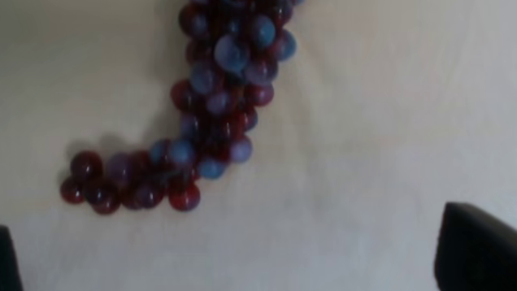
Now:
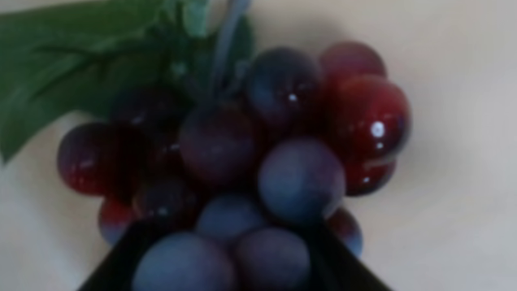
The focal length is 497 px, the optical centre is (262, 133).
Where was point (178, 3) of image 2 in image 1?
out of view
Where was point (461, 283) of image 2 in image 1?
[310, 17]
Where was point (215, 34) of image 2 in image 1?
out of view
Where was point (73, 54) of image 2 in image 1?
out of view
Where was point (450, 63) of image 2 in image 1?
out of view
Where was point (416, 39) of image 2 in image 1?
out of view
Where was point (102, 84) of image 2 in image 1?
out of view
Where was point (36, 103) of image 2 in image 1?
out of view
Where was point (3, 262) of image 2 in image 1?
out of view
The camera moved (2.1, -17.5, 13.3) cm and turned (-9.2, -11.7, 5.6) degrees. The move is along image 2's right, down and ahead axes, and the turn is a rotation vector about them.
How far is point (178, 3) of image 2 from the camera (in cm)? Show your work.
Same point in image 1: out of view, so can't triangulate
Depth ≈ 14.6 cm
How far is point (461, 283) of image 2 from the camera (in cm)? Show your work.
Same point in image 1: (310, 17)
Lens distortion: small
With the camera's turn undone = (310, 17) rotated by (9.2, 11.7, -5.6) degrees = (405, -88)
Parallax in y = -88 - 283 = -371 px
Pixels from centre = -88 - 133 = -221 px
Depth = (focal length · move down - pixels from centre · move ahead) / parallax = (497 · (-17.5) - (-221) · 13.3) / (-371) = (-8697.5 - (-2939.3)) / (-371) = -5758.2 / (-371) = 15.5 cm
